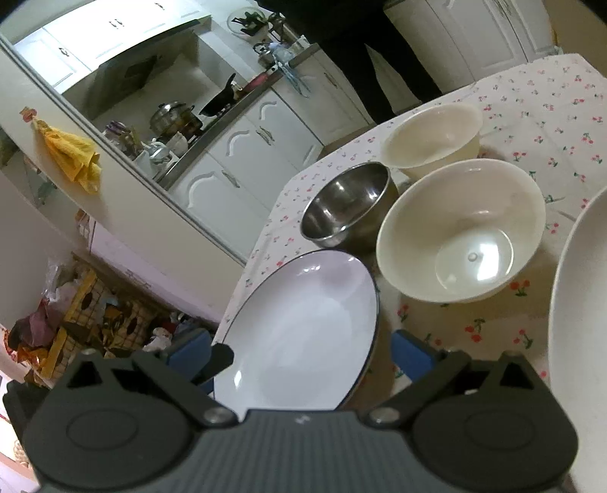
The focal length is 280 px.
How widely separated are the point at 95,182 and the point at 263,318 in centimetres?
73.1

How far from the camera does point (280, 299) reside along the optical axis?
0.809 ft

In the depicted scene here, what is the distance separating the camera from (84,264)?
3.385 feet

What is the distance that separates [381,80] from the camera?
1.218 metres

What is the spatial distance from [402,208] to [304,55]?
5.434 ft

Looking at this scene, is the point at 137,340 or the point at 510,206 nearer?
the point at 510,206

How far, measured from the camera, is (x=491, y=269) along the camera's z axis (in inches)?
5.73

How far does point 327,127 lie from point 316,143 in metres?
0.145

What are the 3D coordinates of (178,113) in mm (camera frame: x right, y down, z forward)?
(-702, -848, 1293)

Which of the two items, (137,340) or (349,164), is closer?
(349,164)

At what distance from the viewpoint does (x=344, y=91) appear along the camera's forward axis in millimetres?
1454

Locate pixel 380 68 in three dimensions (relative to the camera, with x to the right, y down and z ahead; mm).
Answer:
(386, -1019, 1160)

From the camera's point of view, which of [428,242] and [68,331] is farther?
[68,331]

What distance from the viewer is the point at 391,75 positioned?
117.8 cm

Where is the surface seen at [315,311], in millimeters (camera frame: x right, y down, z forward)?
(8, 35, 225)

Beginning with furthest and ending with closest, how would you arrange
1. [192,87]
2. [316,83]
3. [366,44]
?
[192,87], [316,83], [366,44]

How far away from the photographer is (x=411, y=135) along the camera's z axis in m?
0.248

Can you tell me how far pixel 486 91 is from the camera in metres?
0.249

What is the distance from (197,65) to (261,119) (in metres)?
0.949

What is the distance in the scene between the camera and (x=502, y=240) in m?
0.149

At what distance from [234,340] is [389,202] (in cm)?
17.3

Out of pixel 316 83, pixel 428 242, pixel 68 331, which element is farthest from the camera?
pixel 316 83

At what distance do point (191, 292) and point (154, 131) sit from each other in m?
1.093
